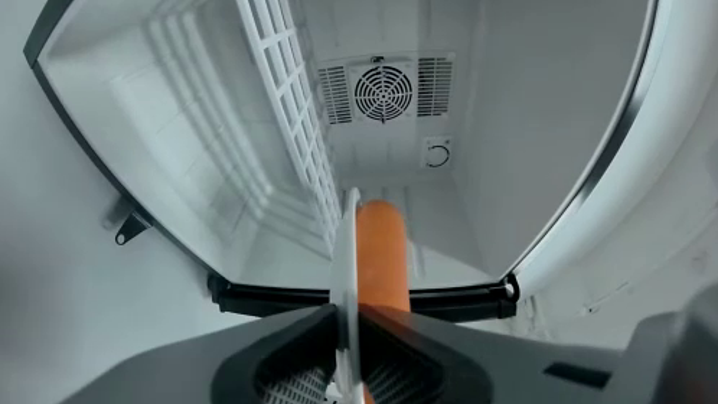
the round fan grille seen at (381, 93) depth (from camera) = 31 cm.
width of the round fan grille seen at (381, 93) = 9 cm.
